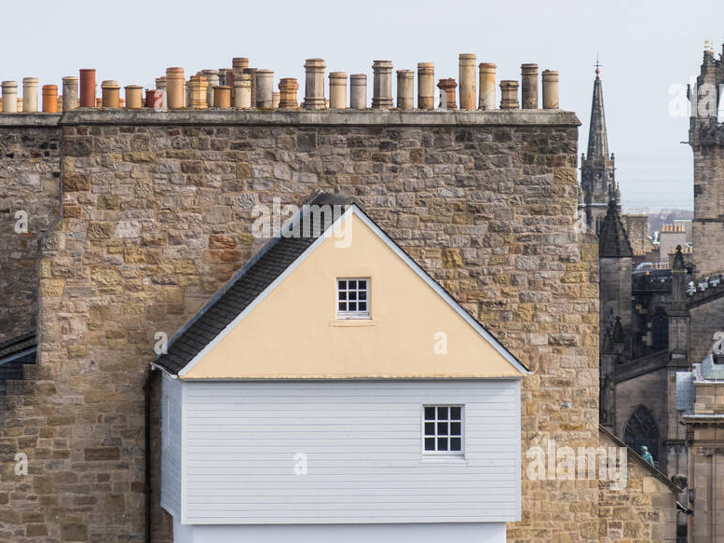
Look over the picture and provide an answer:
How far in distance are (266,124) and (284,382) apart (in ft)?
11.4

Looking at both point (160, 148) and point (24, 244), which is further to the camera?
point (24, 244)

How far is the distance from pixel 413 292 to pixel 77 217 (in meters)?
4.14

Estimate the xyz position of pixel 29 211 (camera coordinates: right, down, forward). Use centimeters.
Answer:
(-487, -87, 2714)

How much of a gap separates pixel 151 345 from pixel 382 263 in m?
3.18

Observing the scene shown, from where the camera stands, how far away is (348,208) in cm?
2077

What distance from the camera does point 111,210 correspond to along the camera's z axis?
21.9 m

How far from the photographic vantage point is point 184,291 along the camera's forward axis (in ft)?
72.7

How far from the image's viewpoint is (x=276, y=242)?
2217cm

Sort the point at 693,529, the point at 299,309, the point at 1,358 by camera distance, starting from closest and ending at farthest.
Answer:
1. the point at 299,309
2. the point at 1,358
3. the point at 693,529

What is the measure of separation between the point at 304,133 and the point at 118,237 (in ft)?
8.41

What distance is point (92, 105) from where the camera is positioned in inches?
916

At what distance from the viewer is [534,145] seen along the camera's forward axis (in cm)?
2283

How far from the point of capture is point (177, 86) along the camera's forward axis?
2223cm

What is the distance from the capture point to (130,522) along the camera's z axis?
2198 cm

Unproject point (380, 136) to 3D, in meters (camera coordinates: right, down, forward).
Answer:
(0.23, -1.64, 22.58)

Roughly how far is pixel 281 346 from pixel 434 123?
3.76 m

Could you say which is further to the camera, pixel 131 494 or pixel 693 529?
pixel 693 529

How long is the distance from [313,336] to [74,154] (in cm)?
372

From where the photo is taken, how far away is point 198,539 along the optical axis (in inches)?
807

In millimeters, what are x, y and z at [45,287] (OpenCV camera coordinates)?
(-3706, 185, 21673)

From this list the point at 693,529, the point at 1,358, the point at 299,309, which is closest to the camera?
the point at 299,309

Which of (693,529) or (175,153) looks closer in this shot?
(175,153)
